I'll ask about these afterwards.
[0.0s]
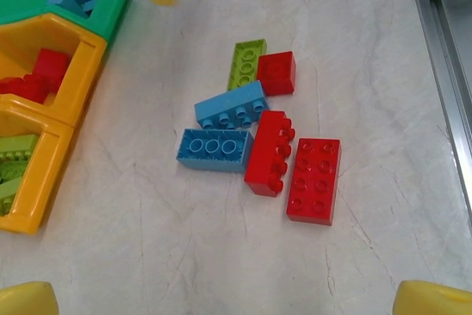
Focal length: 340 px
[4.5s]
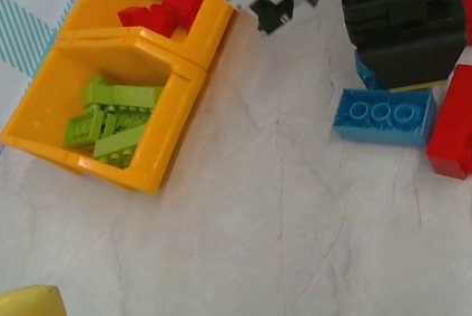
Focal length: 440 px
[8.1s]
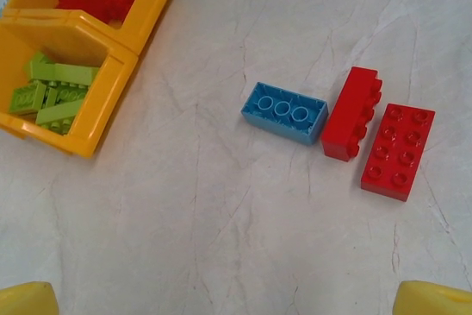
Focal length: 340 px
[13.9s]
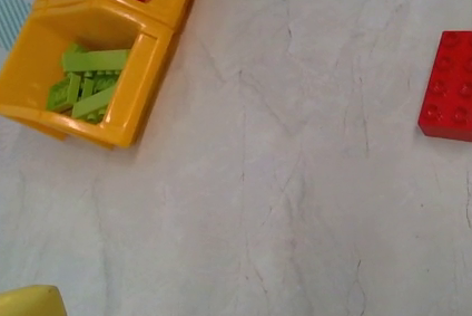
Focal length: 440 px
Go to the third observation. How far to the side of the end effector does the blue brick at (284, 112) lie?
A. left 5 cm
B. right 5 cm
B
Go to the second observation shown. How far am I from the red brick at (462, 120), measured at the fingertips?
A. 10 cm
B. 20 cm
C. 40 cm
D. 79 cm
B
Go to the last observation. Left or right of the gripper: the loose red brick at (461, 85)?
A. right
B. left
A
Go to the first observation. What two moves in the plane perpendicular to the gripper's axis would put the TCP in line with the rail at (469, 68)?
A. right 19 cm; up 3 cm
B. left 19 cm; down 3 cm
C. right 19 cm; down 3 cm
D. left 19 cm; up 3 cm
A
